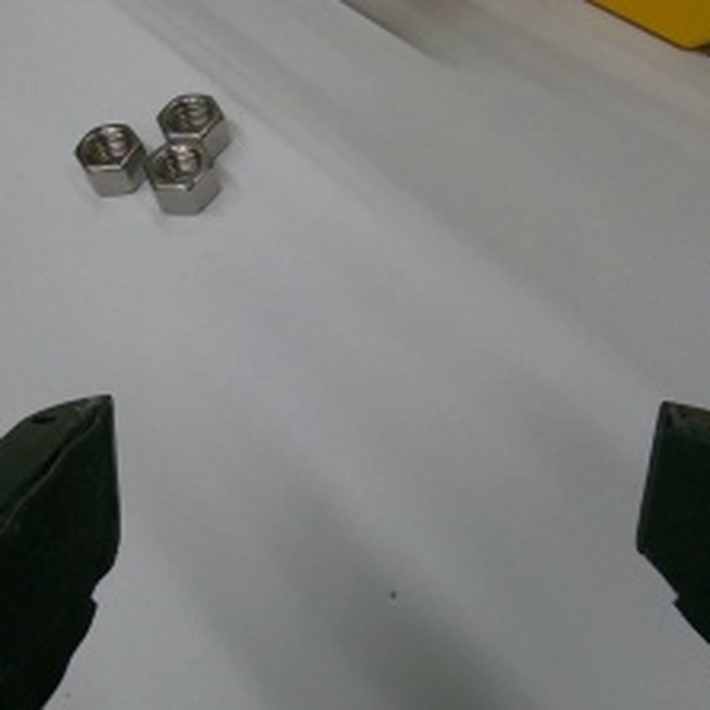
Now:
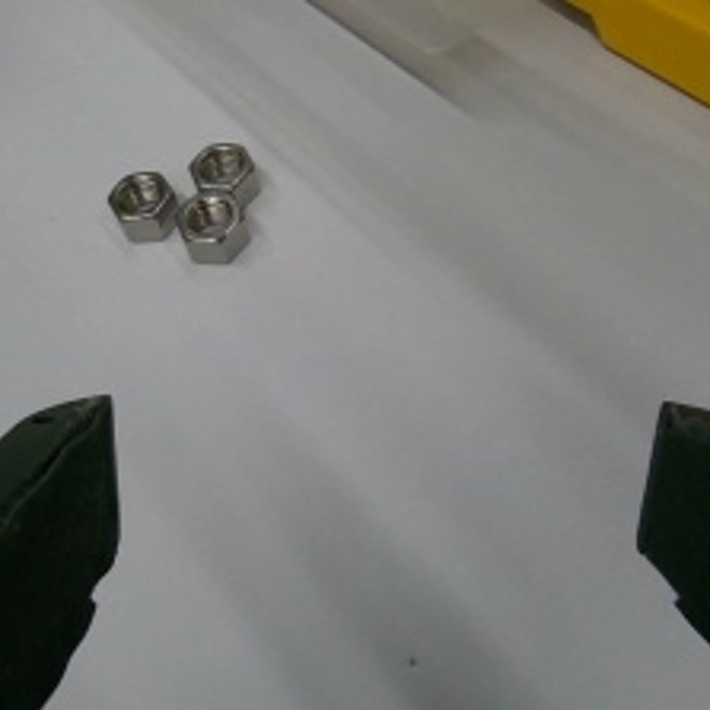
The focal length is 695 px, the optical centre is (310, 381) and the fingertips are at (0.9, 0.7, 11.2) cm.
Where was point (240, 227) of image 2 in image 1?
[209, 176]
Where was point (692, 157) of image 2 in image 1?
[664, 96]
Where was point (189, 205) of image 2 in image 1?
[157, 154]
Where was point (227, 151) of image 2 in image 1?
[195, 103]
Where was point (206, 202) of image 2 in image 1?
[175, 151]
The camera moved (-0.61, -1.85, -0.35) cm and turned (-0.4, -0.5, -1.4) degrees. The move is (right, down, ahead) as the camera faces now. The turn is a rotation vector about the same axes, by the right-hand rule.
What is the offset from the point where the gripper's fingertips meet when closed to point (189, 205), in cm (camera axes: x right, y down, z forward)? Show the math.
Match in image 1: (157, 154)
Lens distortion: small
Without the rotation = (157, 154) rotated by (0.4, 0.5, 1.4) degrees = (169, 145)
Disparity in y = 145 - 205 = -60 px
Pixels from centre = 145 - 381 = -236 px
Depth = (focal length * move down - pixels from centre * move ahead) / disparity = (695 * (-1.85) - (-236) * (-0.35)) / (-60) = (-1285.75 - 82.6) / (-60) = -1368.35 / (-60) = 22.8 cm
Right of the camera = (x - centre x) * depth / focal length = (189 - 310) * 22.8 / 695 = -4.0 cm
Down from the camera = (y - centre y) * depth / focal length = (205 - 381) * 22.8 / 695 = -5.8 cm
Offset = (right, down, depth) - fingertips = (-4.0, -5.8, 22.8) - (0.9, 0.7, 11.2) = (-4.9, -6.5, 11.6) cm
Would closing now pinch that exact spot? no
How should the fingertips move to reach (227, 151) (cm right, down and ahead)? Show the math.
Match in image 1: (195, 103)
Lens distortion: small
Without the rotation = (195, 103) rotated by (0.4, 0.5, 1.4) degrees = (208, 95)
Disparity in y = 95 - 151 = -56 px
Pixels from centre = 95 - 381 = -286 px
Depth = (focal length * move down - pixels from centre * move ahead) / disparity = (695 * (-1.85) - (-286) * (-0.35)) / (-56) = (-1285.75 - 100.1) / (-56) = -1385.85 / (-56) = 24.7 cm
Right of the camera = (x - centre x) * depth / focal length = (227 - 310) * 24.7 / 695 = -2.9 cm
Down from the camera = (y - centre y) * depth / focal length = (151 - 381) * 24.7 / 695 = -8.2 cm
Offset = (right, down, depth) - fingertips = (-2.9, -8.2, 24.7) - (0.9, 0.7, 11.2) = (-3.8, -8.9, 13.5) cm
Would closing now pinch that exact spot? no
